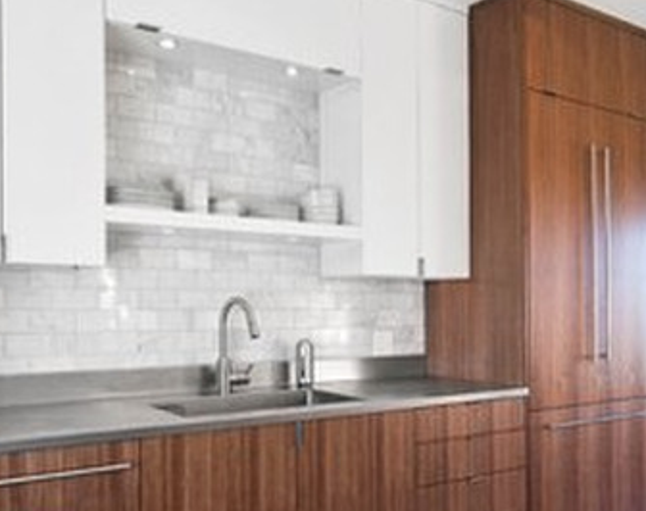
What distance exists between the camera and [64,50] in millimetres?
2350

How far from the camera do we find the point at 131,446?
2.05 meters

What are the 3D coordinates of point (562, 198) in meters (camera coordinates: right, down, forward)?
(1.05, -0.24, 3.29)

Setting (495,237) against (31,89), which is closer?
(31,89)

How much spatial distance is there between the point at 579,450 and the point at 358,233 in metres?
1.43

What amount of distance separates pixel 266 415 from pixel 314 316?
3.08 ft

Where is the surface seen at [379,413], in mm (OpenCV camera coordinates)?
(204, 580, 2606)

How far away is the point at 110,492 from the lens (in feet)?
6.57

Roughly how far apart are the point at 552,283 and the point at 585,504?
1032mm

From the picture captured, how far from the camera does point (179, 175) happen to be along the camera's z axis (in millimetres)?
2906

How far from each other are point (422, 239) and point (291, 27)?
40.0 inches

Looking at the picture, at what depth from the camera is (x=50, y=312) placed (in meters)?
2.56

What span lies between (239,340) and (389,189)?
89 cm

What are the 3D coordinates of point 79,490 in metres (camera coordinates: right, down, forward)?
(-0.67, 0.65, 1.95)

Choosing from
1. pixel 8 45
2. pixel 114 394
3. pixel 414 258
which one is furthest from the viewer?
pixel 414 258

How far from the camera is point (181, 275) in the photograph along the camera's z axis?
2.88 metres

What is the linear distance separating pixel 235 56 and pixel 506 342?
1617 millimetres

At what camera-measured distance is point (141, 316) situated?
2.76 metres

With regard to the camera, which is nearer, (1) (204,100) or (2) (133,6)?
(2) (133,6)

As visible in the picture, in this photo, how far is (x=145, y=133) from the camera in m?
2.84

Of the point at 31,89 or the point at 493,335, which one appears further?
the point at 493,335

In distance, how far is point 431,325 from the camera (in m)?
3.53

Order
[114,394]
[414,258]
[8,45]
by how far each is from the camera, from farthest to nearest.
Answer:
[414,258] → [114,394] → [8,45]
